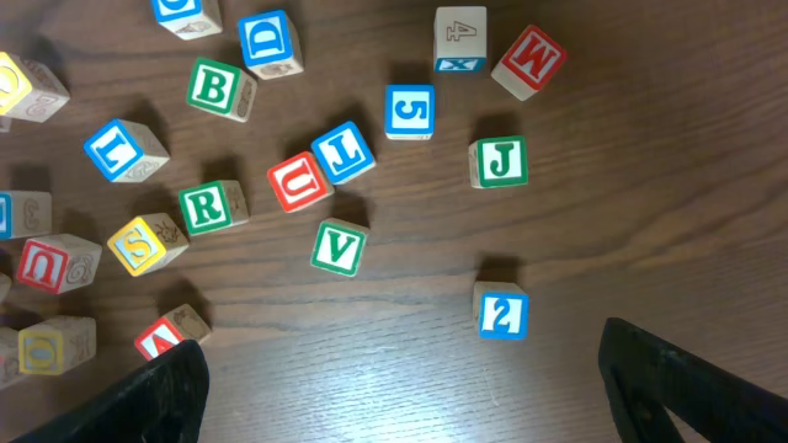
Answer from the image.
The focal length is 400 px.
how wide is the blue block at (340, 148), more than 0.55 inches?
Yes.
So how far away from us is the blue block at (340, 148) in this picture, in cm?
Approx. 24.9 centimeters.
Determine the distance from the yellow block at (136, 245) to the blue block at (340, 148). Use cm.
Approx. 14.8 centimeters.
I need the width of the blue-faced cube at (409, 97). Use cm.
Approx. 3.0 centimeters.
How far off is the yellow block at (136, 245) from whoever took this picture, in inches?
Approx. 10.2 inches.
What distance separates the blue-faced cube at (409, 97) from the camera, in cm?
Approx. 24.4 centimeters.
